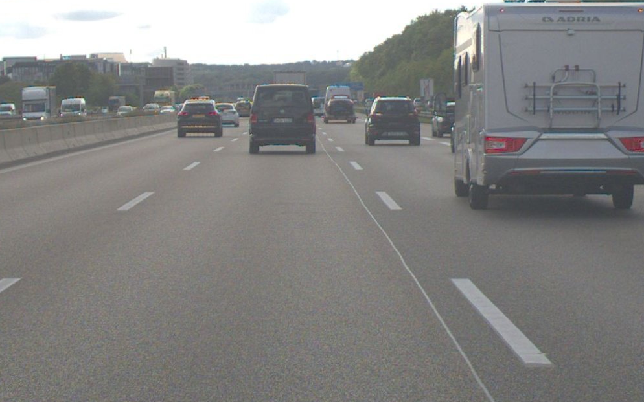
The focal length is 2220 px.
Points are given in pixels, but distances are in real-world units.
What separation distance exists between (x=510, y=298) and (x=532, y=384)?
15.9 feet

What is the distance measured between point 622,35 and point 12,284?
11609 millimetres

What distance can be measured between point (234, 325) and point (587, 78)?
13.2m

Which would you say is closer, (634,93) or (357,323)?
(357,323)

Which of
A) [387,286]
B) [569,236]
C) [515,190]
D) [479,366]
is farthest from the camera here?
[515,190]

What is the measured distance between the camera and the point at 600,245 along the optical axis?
883 inches

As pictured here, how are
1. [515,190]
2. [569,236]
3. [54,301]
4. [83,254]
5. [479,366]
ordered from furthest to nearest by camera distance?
[515,190], [569,236], [83,254], [54,301], [479,366]

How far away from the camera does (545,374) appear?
12.1 metres

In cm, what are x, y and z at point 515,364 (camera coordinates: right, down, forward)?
(110, 92, 1263)

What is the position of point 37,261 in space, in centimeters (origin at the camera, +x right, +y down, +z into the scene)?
(-258, 55, 2013)

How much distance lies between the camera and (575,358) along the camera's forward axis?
12872mm

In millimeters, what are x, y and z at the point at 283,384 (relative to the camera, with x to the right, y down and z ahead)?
(-202, 964, 11741)

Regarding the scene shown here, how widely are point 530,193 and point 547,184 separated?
2.02 metres

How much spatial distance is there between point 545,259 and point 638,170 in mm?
6970

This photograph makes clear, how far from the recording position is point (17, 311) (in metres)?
15.7

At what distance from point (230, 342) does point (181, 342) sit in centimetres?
30

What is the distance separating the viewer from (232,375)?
12.0 m

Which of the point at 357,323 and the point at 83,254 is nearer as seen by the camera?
the point at 357,323

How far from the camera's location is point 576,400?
36.3 feet

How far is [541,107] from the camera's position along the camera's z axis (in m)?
27.2

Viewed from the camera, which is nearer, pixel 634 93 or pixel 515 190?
pixel 634 93

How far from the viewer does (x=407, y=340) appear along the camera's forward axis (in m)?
13.8

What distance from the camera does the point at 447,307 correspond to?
16.0 m
